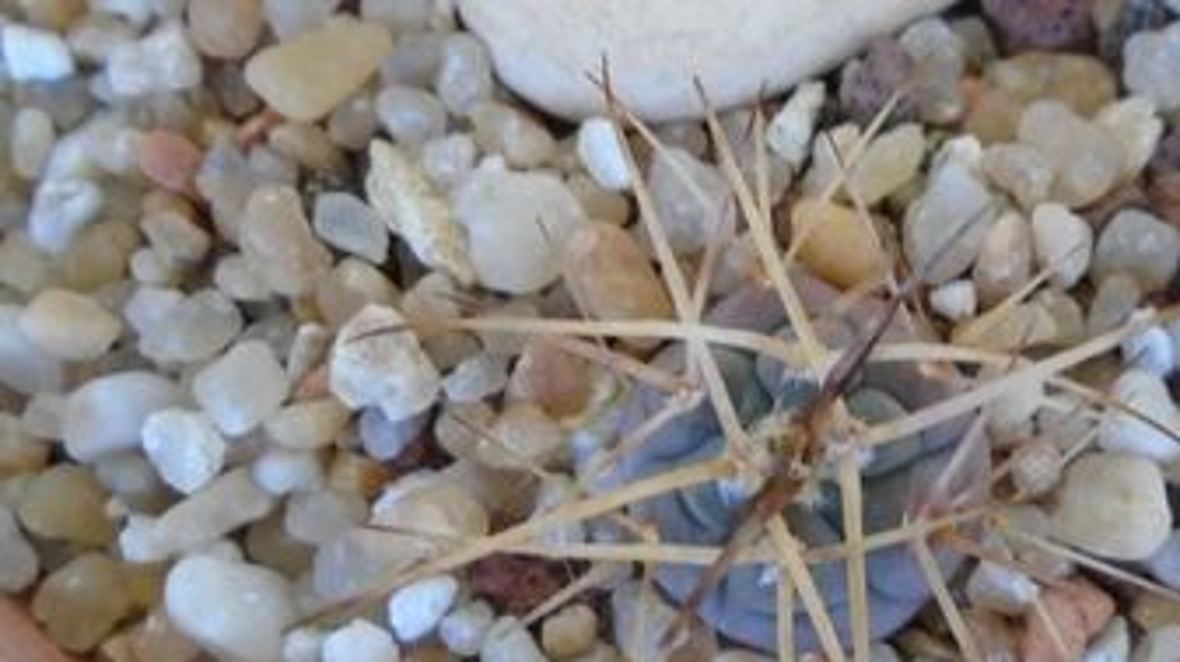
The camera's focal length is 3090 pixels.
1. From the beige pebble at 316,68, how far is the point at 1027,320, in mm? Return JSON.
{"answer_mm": 59}
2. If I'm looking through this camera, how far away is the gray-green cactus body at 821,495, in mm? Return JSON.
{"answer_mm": 206}
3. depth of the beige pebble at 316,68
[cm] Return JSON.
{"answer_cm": 24.0}
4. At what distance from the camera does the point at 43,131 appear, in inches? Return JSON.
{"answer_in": 9.6}
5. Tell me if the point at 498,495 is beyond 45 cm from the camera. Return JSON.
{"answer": false}
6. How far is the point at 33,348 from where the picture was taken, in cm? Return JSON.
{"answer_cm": 23.8}
